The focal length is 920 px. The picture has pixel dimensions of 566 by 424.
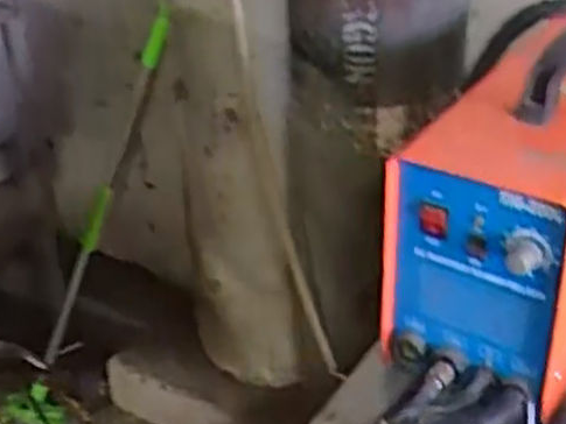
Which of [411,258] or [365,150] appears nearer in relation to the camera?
[411,258]

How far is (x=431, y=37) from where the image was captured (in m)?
0.963

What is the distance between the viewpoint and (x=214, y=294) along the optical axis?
1.771m

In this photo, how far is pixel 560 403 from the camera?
76.8cm

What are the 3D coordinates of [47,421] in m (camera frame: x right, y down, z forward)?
(-0.486, 0.432, 1.894)

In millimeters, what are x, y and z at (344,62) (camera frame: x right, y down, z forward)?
(66, -161, 995)

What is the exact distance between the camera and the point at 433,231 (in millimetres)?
740

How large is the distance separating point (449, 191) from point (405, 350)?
0.177m

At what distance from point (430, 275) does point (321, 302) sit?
523 mm

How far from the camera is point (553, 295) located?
699mm

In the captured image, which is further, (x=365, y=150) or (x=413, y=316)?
(x=365, y=150)

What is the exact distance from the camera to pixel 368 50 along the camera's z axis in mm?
969

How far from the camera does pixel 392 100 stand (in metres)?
1.016

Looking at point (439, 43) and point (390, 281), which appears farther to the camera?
point (439, 43)

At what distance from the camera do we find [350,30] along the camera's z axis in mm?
943

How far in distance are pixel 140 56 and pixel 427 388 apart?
105.4cm

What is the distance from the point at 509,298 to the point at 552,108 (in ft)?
0.502

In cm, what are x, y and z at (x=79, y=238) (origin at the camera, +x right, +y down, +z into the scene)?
(-47.2, 6.1, 213.5)

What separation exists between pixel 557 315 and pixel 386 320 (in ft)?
0.531

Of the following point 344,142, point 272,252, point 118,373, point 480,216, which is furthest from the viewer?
point 118,373

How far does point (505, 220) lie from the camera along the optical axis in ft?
2.280

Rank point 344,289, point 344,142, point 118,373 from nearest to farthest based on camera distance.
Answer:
1. point 344,142
2. point 344,289
3. point 118,373

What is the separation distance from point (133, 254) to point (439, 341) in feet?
4.365
